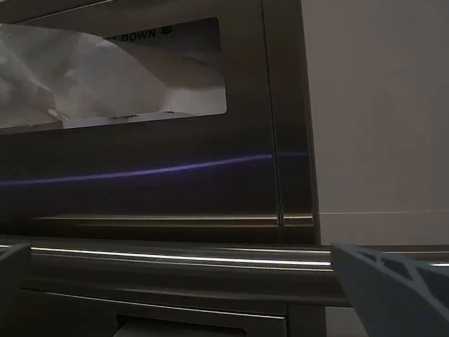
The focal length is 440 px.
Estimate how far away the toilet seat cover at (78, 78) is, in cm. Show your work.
Physical size ~ 8.8 cm
Endpoints: (74, 31), (83, 126)
Apparent size = sqrt((83 - 74)**2 + (126 - 31)**2) = 95 px
Distance from the camera = focal length * physical size / apparent size = 440 * 8.8 / 95 = 40.8 cm
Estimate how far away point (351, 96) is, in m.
0.317
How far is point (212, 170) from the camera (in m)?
0.359
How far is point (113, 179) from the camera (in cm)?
40.0
